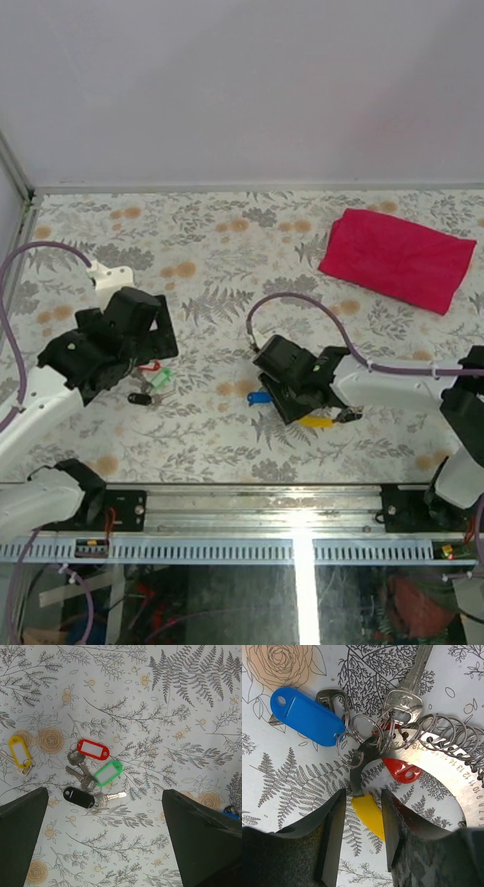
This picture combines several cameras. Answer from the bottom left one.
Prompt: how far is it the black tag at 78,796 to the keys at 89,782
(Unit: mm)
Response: 26mm

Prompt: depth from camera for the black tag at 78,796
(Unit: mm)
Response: 289mm

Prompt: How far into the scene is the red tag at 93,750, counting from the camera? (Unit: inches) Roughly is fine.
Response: 11in

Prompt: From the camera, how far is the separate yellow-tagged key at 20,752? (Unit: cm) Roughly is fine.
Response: 28cm

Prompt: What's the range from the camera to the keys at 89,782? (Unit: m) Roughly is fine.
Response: 0.29m

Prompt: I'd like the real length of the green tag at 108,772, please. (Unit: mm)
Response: 43mm

